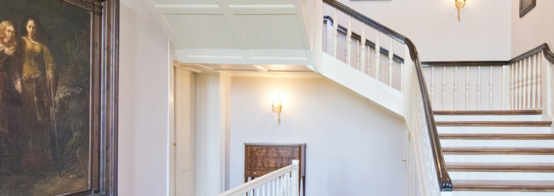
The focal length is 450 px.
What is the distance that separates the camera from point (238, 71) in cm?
583

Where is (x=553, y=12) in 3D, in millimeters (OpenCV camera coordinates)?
(2978, -933, 4517)

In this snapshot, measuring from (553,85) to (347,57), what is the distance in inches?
82.9

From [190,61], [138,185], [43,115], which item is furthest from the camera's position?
[190,61]

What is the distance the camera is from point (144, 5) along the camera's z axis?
3834 mm

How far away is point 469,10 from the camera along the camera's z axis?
6.13m

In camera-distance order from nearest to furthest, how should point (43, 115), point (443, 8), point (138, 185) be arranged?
point (43, 115) < point (138, 185) < point (443, 8)

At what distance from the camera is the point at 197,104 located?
20.3ft

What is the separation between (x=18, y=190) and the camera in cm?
265

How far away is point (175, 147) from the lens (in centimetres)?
563

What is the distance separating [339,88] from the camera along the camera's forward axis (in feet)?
20.5

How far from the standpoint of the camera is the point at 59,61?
2.92 m

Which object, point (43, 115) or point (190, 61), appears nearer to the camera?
point (43, 115)

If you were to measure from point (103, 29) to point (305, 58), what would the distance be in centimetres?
187

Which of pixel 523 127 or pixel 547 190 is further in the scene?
pixel 523 127

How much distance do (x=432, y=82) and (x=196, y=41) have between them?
303cm

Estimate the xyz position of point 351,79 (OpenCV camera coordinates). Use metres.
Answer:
(0.82, -0.19, 4.76)

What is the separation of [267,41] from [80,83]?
174 cm

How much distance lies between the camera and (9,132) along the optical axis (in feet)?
8.48

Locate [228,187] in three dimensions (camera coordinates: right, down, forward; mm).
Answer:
(-673, 1282, 6506)

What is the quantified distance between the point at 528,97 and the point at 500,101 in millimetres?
783

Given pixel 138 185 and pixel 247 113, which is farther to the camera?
pixel 247 113

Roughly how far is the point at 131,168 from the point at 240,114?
3.06 metres
